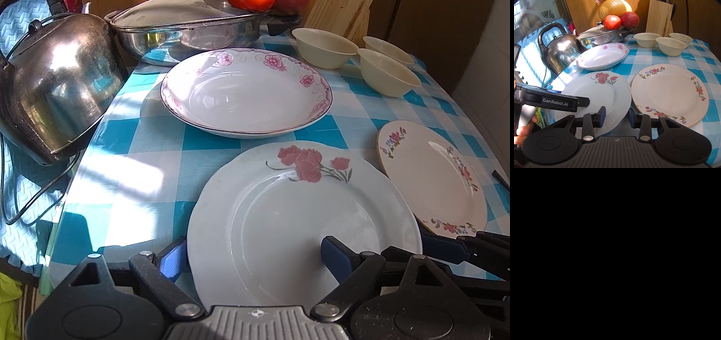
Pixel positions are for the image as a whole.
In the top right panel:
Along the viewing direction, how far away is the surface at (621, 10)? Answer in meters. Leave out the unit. 0.318
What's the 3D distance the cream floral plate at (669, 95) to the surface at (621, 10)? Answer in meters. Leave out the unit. 0.389
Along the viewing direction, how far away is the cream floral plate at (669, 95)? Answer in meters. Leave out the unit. 0.170
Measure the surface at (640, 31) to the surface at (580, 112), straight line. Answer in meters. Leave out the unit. 0.526
